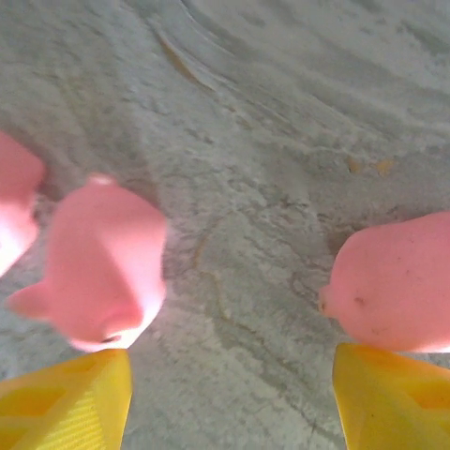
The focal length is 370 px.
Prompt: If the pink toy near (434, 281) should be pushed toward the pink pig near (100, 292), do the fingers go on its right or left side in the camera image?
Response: right

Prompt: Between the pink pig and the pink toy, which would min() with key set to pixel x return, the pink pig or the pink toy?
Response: the pink pig

